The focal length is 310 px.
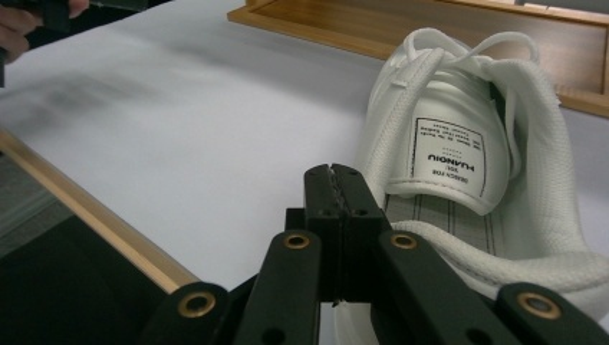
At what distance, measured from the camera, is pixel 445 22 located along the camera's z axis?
410 millimetres

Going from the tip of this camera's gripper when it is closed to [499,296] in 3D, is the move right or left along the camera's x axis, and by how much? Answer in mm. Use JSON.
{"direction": "right", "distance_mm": 27}

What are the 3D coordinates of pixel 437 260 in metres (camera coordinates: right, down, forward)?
(0.027, 0.018, 0.064)

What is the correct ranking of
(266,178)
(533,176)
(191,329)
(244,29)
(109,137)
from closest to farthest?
1. (191,329)
2. (533,176)
3. (266,178)
4. (109,137)
5. (244,29)

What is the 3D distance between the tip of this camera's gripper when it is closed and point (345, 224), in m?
0.034

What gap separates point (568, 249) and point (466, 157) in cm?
6.7

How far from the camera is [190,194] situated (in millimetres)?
228

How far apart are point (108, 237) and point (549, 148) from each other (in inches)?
9.65

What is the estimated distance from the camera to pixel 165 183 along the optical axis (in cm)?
23.6

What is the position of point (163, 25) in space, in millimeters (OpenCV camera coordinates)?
(-204, -212, 449)

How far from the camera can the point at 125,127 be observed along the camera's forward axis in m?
0.286

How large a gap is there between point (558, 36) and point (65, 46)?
0.622 m

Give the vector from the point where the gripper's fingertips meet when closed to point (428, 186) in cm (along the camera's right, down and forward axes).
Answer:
(4.8, 0.0, 3.0)

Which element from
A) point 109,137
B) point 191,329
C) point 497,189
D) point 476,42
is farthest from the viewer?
point 476,42

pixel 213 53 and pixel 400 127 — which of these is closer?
pixel 400 127

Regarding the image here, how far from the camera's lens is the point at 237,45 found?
394 mm

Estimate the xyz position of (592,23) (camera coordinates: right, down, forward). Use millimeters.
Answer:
(363, -186, 392)

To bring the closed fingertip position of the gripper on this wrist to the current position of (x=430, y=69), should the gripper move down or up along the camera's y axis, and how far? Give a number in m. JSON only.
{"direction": "up", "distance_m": 0.054}

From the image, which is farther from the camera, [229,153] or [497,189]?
[229,153]

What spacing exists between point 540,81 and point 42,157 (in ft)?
1.152

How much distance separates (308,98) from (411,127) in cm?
16.2

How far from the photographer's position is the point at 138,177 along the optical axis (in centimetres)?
24.1

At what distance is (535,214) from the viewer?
0.111 meters

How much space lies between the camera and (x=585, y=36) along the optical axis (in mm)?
370

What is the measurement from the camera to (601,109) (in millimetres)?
269

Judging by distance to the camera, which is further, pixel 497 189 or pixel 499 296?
pixel 497 189

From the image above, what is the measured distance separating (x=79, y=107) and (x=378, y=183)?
12.86 inches
